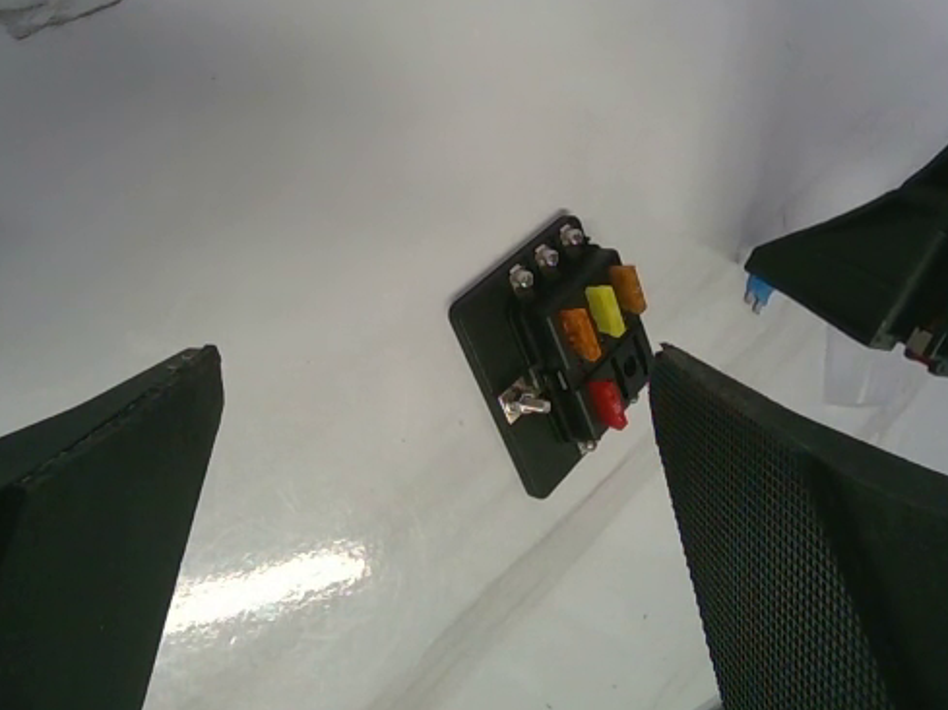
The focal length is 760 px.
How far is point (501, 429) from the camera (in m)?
0.27
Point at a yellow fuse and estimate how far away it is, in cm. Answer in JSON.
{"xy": [603, 309], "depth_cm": 26.5}
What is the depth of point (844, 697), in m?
0.08
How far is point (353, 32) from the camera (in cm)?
23.0
